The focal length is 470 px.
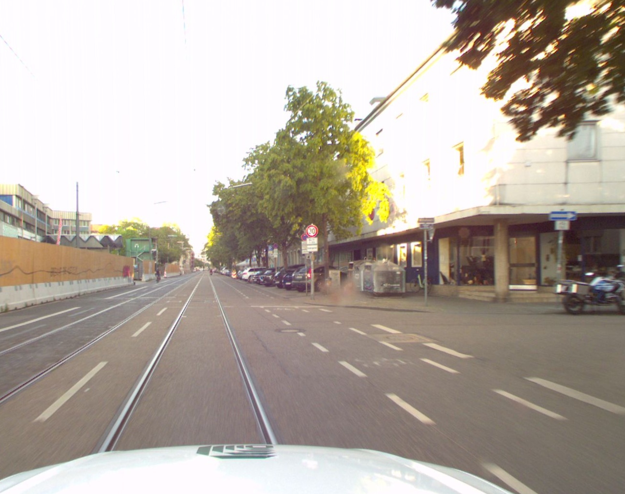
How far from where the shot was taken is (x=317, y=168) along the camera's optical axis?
77.3 ft

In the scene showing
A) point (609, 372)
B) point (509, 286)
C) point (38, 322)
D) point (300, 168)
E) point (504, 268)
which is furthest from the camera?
point (300, 168)

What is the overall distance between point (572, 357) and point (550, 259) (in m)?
14.1

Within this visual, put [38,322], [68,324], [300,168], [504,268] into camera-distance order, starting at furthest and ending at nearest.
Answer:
[300,168] → [504,268] → [38,322] → [68,324]

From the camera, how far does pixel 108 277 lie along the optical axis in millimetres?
36747

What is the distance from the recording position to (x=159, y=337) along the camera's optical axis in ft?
33.1

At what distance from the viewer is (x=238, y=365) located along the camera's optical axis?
725 cm

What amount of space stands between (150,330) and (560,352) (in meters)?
8.56

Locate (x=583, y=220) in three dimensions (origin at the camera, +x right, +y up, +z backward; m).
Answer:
(9.77, 0.92, -19.79)

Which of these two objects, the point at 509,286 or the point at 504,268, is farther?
the point at 509,286

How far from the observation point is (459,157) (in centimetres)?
2278

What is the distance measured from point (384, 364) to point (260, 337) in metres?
3.61

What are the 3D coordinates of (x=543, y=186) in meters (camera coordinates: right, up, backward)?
(8.26, 2.19, -19.50)

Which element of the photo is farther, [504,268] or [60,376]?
[504,268]

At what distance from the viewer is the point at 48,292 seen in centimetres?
2203

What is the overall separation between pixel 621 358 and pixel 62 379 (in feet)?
28.6

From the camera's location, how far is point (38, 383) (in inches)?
226

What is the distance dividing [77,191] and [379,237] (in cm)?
2983

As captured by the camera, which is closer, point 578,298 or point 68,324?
point 68,324

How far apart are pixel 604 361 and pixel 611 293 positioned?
9.12 meters

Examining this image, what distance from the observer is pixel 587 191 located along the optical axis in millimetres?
19695

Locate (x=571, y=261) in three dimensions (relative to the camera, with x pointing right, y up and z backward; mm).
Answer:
(10564, -650, -22210)

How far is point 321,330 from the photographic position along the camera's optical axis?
37.2ft
